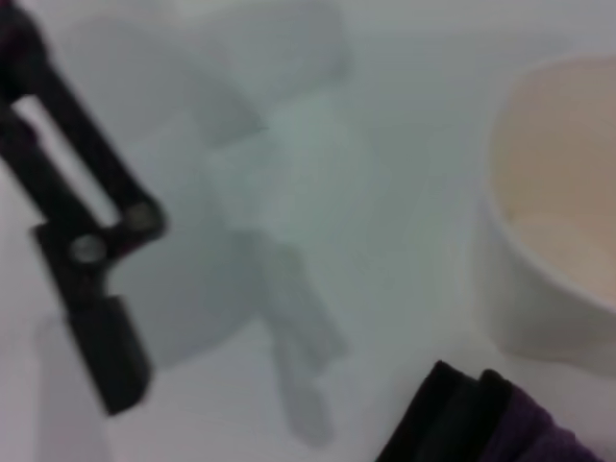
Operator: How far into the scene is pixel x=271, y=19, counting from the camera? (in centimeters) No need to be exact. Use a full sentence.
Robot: Seen from the camera, pixel x=271, y=19 lies at a depth of 30 cm.
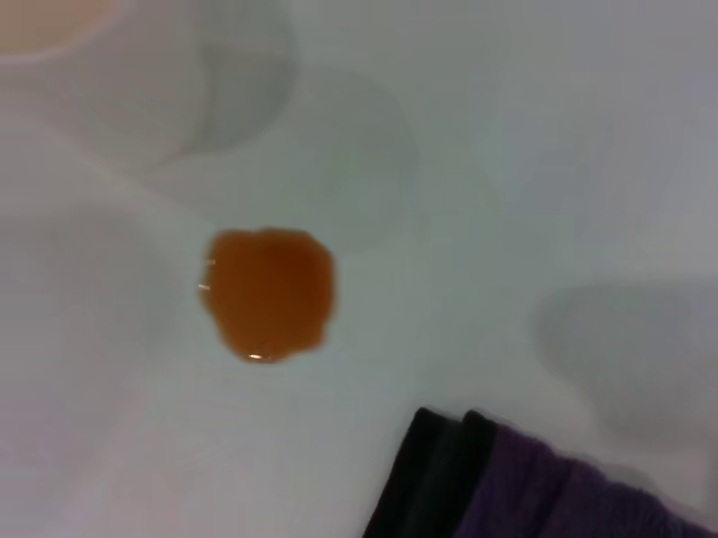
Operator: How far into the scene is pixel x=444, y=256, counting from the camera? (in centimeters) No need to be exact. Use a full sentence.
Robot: Seen from the camera, pixel x=444, y=256 lies at a depth of 25 cm.
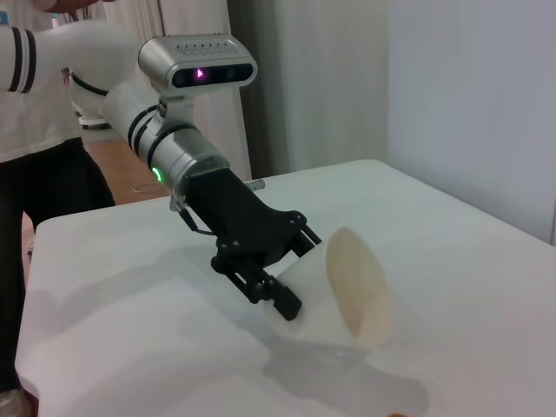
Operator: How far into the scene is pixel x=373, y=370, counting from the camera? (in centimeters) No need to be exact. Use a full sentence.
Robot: Seen from the camera, pixel x=373, y=370 lies at a depth of 47 cm.
